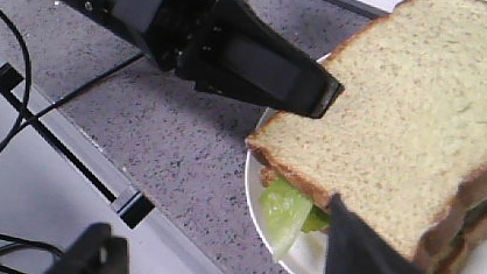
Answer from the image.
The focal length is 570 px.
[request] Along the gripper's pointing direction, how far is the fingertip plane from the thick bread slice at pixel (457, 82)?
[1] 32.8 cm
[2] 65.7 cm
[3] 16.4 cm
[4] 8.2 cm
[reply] 3
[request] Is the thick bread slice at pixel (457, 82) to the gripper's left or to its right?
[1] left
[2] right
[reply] 2
